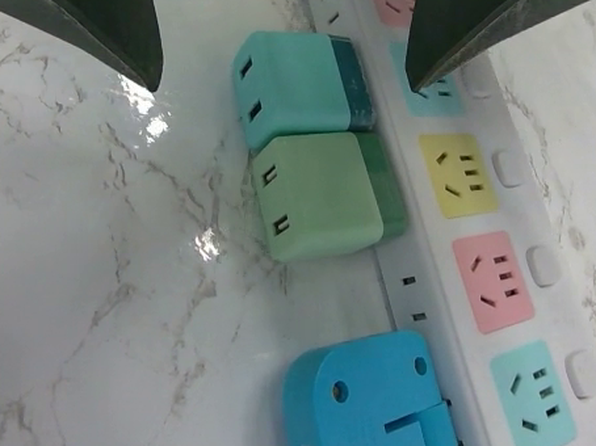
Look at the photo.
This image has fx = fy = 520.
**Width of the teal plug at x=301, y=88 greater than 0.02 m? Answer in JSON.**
{"estimate": true}

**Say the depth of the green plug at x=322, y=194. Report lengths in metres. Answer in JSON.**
{"estimate_m": 0.172}

